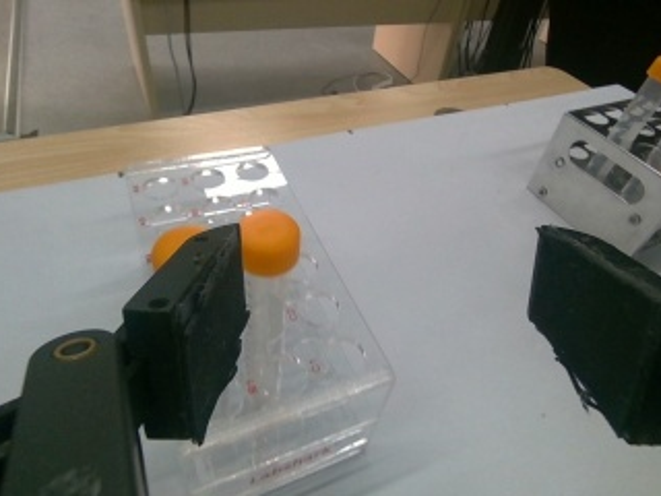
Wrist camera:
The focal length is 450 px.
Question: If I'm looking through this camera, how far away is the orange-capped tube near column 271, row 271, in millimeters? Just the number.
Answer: 142

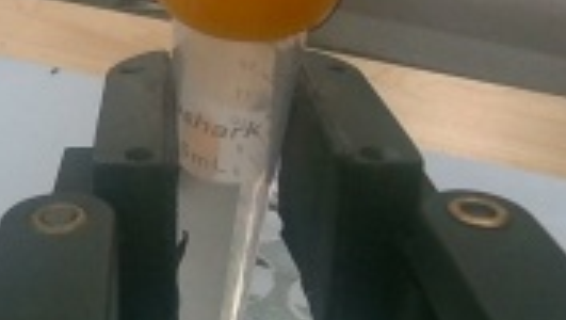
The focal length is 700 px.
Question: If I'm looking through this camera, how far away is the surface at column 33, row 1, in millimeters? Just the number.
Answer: 477

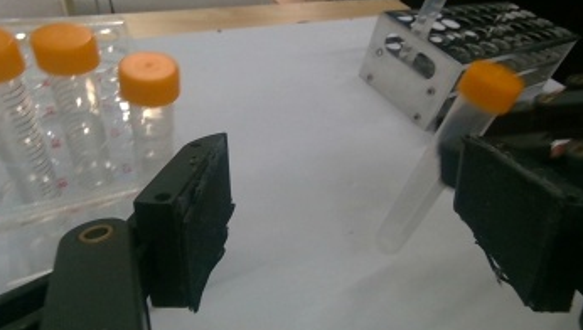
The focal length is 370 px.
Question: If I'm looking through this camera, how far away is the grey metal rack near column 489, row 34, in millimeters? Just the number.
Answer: 355

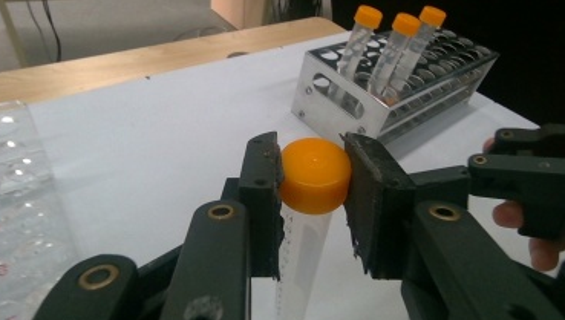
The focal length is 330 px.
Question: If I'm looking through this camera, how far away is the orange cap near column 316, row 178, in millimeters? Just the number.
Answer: 96

